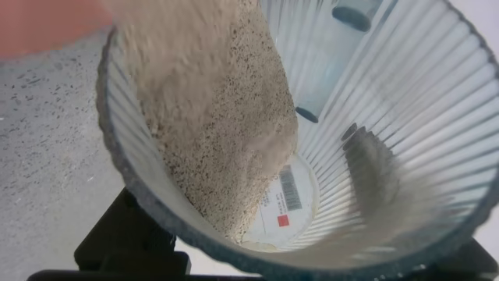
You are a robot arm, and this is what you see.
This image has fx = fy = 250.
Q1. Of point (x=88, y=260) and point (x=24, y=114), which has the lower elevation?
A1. Point (x=24, y=114)

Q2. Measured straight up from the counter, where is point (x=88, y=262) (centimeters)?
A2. 12.2cm

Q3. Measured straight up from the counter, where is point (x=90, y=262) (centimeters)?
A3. 12.3cm

